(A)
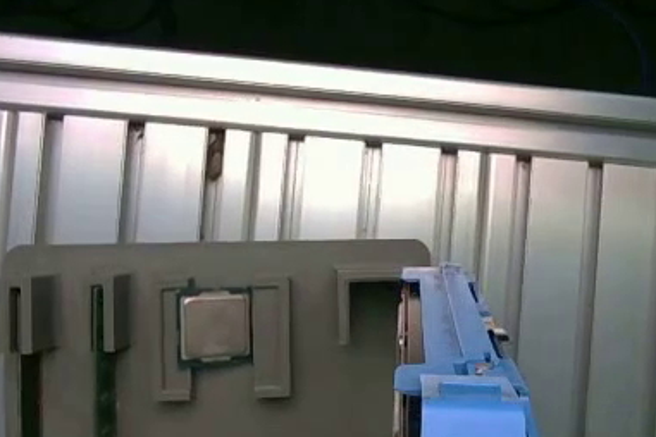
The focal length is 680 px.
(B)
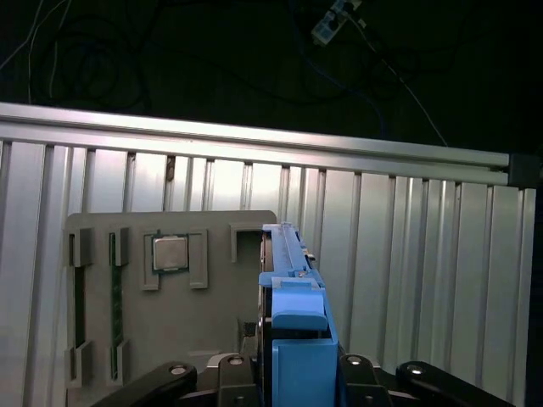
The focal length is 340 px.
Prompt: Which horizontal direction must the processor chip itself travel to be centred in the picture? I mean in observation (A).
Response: right

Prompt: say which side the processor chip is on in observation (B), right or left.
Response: left

